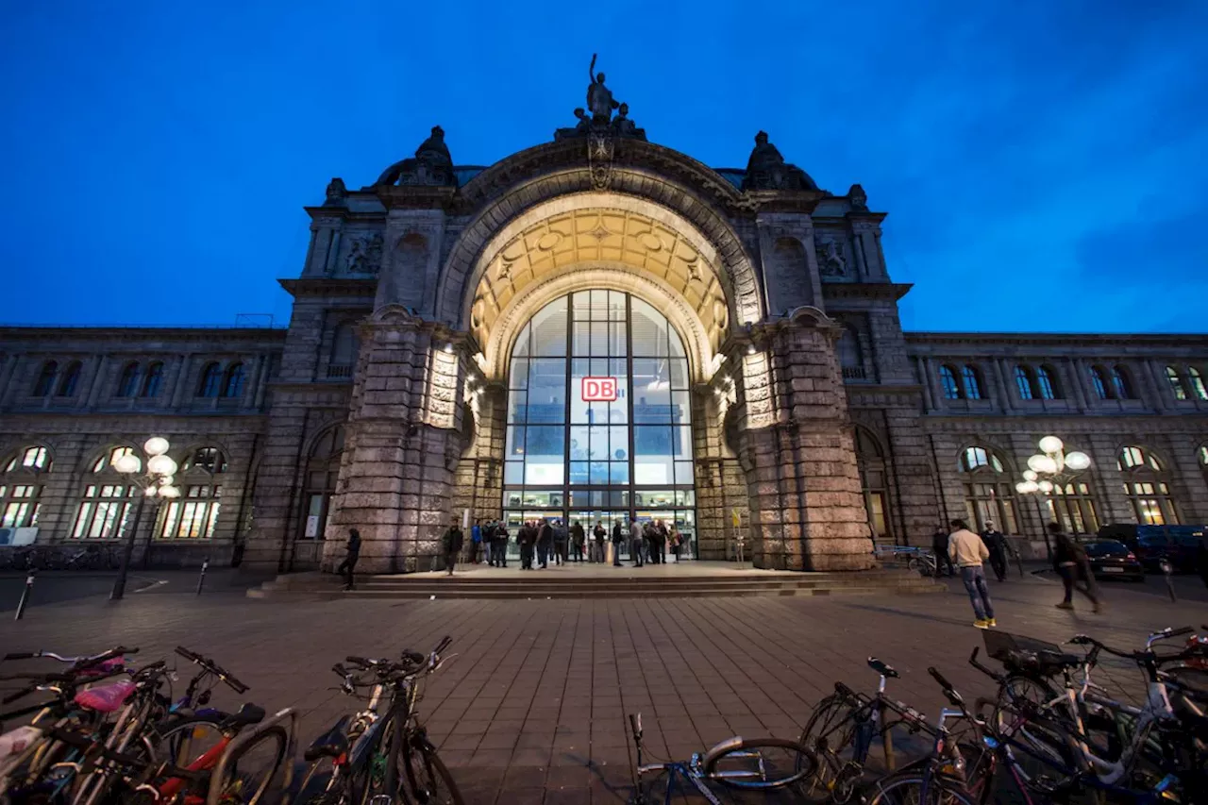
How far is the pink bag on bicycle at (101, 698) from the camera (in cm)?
284.4
